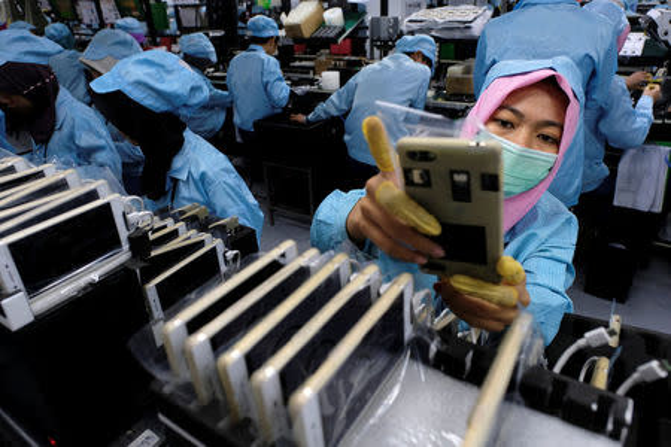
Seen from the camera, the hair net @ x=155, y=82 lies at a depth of 115.2 cm.
